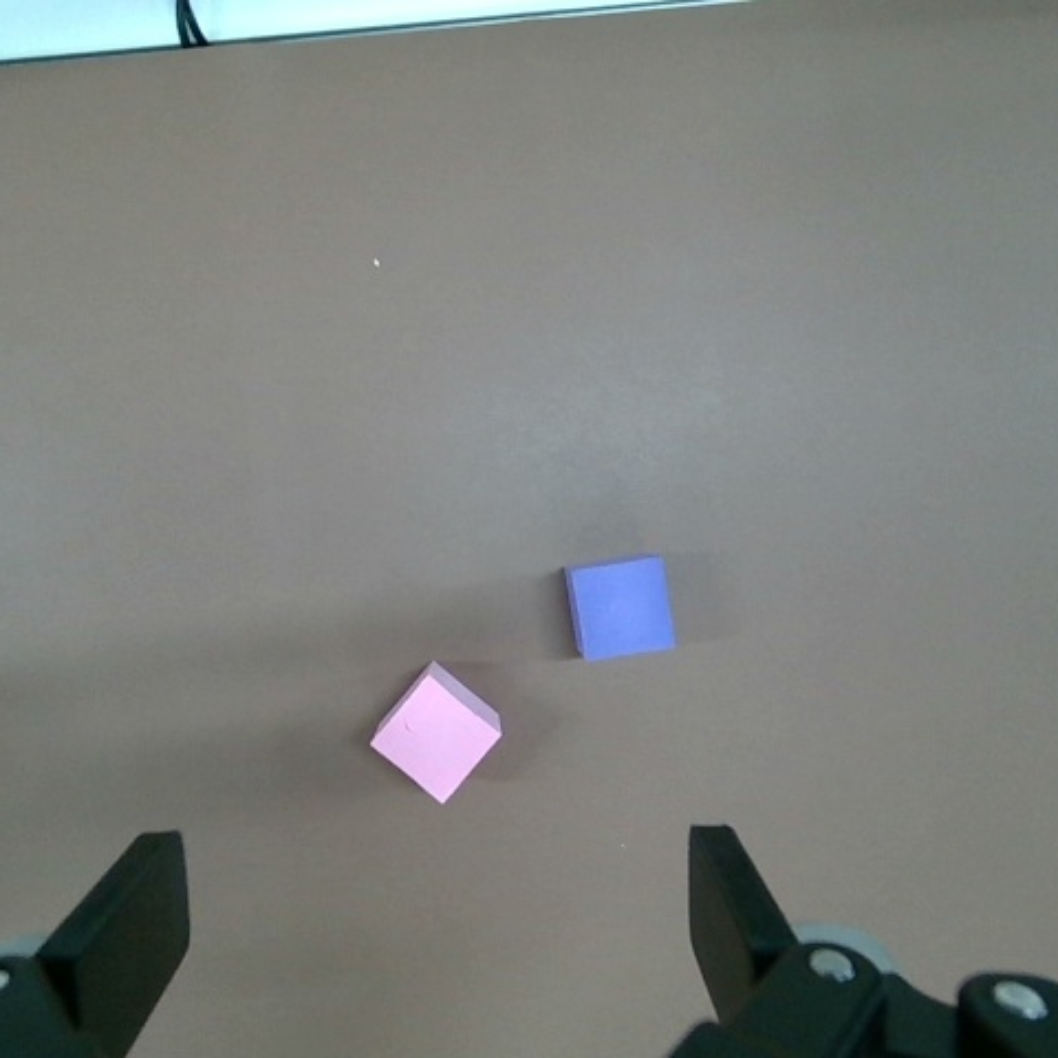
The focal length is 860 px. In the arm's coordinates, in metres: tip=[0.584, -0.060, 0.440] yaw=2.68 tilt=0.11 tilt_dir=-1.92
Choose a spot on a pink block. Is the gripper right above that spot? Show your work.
Pink block: pixel (437, 732)
Spot straight below the gripper: (482, 611)
Gap right in the image ≈ -0.029 m
Gap up in the image ≈ -0.072 m
Image right, in the arm's axes = (cos(yaw), sin(yaw)) = (cos(2.68), sin(2.68)) = (-0.895, 0.445)
Image up, in the arm's axes = (-sin(yaw), cos(yaw)) = (-0.445, -0.895)
Move = gap right * image right + gap up * image up = -0.029 * (-0.895, 0.445) + (-0.072) * (-0.445, -0.895) = (0.058, 0.052) m
Target = tip + move = (0.584, -0.060) + (0.058, 0.052) = (0.642, -0.008) m
Length of the move = sqrt(0.058^2 + 0.052^2) = 0.078 m
Lined up (within 0.02 m)? 0.078 >= 0.02, so no
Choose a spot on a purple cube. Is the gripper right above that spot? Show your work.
Purple cube: pixel (618, 596)
Spot straight below the gripper: (482, 611)
Gap right in the image ≈ 0.089 m
Gap up in the image ≈ 0.014 m
Image right, in the arm's axes = (cos(yaw), sin(yaw)) = (cos(2.68), sin(2.68)) = (-0.895, 0.445)
Image up, in the arm's axes = (-sin(yaw), cos(yaw)) = (-0.445, -0.895)
Move = gap right * image right + gap up * image up = 0.089 * (-0.895, 0.445) + 0.014 * (-0.445, -0.895) = (-0.086, 0.027) m
Target = tip + move = (0.584, -0.060) + (-0.086, 0.027) = (0.498, -0.033) m
Length of the move = sqrt((-0.086)^2 + 0.027^2) = 0.090 m
Lined up (within 0.02 m)? 0.090 >= 0.02, so no
